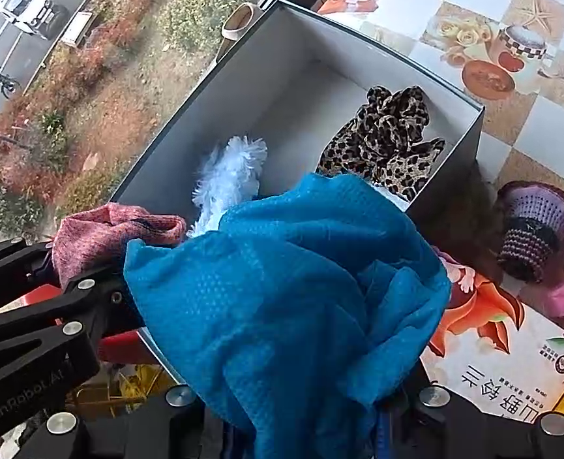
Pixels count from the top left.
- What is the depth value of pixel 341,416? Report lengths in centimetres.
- ~8.1 cm.
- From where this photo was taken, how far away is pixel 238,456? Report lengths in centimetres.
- ~7.8 cm.
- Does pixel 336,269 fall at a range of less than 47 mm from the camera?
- No.
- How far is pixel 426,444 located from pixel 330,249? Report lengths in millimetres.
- ~49 mm.
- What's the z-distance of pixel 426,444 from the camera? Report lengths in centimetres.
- ~6.9 cm.
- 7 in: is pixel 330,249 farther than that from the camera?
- No.
